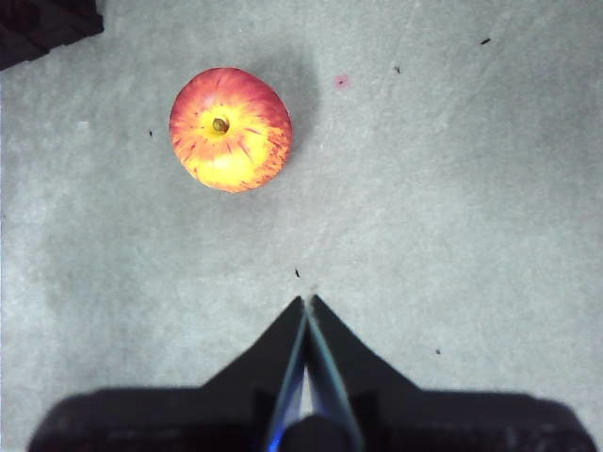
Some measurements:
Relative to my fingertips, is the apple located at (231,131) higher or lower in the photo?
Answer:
In the photo, the apple located at (231,131) appears higher than the fingertips.
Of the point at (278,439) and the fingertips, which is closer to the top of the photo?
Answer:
The fingertips are closer to the top edge than the point at (278,439).
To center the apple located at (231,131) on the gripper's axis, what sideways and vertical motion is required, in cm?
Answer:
It's 4.5 centimeters left and 3.3 centimeters up.
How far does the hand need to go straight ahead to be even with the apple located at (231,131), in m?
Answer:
Approximately 0.139 meters.
